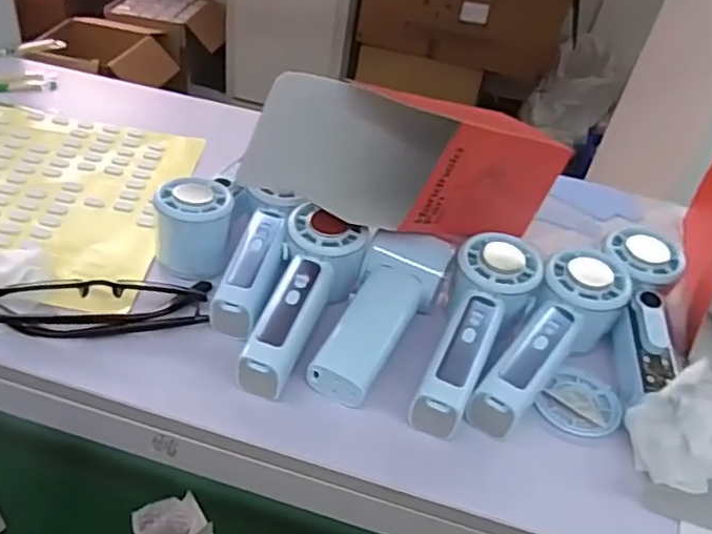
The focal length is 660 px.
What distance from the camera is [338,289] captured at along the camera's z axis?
1.557 feet

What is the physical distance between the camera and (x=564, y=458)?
1.385ft

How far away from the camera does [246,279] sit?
0.451 m

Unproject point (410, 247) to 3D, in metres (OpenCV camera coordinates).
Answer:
(0.037, -0.013, 0.480)

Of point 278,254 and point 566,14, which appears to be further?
point 566,14

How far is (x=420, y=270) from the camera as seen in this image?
1.548 ft

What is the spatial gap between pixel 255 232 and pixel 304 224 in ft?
0.122

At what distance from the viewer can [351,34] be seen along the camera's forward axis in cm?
279.9

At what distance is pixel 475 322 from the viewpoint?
0.439 meters

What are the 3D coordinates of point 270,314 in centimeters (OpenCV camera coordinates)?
(-5.7, 3.1, 42.6)

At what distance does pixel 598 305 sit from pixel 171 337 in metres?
0.289

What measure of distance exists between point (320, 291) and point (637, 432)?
21.8cm

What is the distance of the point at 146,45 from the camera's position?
2.644m

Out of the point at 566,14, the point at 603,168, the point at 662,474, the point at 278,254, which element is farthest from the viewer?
the point at 566,14

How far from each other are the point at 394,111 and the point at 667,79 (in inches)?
54.25

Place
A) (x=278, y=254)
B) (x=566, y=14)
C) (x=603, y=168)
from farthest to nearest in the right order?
(x=566, y=14) → (x=603, y=168) → (x=278, y=254)

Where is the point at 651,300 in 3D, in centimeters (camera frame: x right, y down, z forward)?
(20.3, 2.4, 48.3)

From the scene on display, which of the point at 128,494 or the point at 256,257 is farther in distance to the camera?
the point at 128,494

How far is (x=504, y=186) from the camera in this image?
515 mm

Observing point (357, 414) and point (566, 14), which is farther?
point (566, 14)

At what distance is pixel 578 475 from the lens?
1.369 ft

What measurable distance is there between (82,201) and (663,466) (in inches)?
18.62

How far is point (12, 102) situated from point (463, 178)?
1.563 ft
